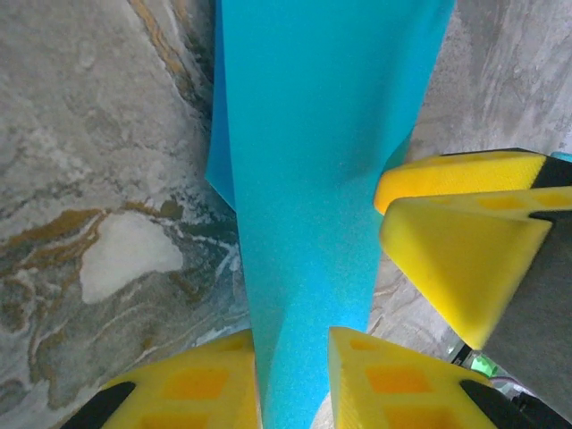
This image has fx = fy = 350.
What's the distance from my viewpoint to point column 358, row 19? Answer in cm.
9.6 centimeters
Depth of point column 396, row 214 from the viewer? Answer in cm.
10.0 centimeters
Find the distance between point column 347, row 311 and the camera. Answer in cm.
14.9 centimeters
